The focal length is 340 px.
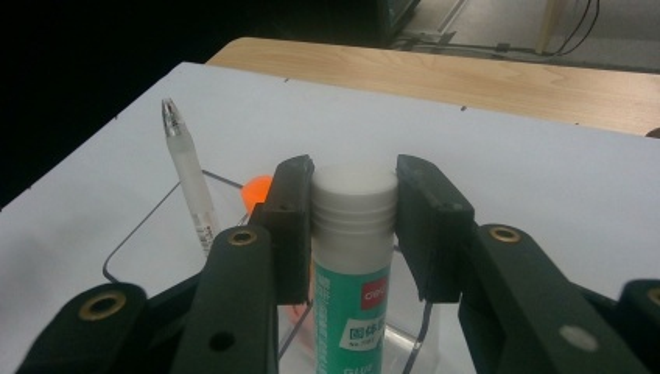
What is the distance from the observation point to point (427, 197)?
0.080 m

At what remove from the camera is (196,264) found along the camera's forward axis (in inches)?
10.20

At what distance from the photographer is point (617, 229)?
19.9 cm

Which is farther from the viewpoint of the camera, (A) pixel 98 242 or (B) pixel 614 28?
(B) pixel 614 28

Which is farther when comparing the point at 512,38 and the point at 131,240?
the point at 512,38

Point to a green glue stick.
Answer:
(352, 257)

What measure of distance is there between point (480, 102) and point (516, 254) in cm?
29.2

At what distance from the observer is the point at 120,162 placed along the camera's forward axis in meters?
0.372

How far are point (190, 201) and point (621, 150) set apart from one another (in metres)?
0.277

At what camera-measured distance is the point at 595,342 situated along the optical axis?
4.7 cm

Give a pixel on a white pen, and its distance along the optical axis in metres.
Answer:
(190,183), 0.159 metres

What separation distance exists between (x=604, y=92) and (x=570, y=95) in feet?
0.084

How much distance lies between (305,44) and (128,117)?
255 mm

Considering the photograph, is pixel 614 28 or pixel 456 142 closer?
pixel 456 142

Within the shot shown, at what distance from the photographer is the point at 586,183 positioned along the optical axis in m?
0.222

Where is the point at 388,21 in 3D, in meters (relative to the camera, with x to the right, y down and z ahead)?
(0.265, -0.747, 1.521)

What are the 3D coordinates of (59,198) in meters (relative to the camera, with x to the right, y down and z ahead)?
(-0.287, 0.013, 0.357)

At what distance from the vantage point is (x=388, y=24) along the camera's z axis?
60.15 inches

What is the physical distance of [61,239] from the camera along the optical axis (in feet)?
1.039
